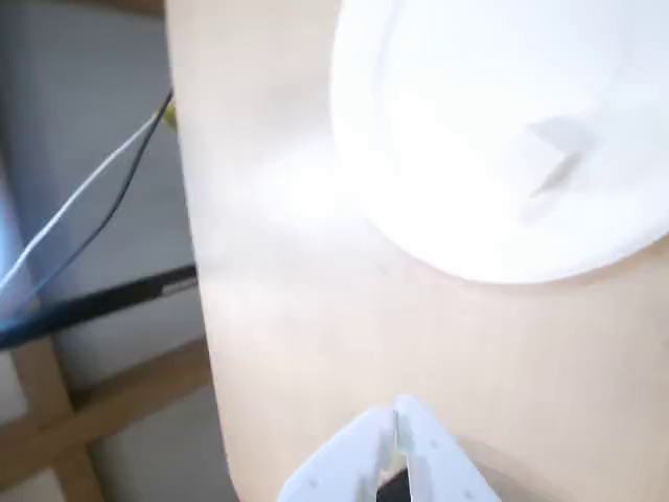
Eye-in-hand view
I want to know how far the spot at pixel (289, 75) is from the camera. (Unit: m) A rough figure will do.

Its depth is about 0.23 m.

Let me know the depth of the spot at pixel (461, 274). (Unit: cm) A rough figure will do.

The depth is 18 cm.

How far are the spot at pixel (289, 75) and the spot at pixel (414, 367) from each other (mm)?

Best guess: 193 mm.

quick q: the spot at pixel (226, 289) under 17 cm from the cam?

nope

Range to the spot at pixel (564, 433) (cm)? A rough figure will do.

17 cm.

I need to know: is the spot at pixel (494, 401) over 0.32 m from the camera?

nope

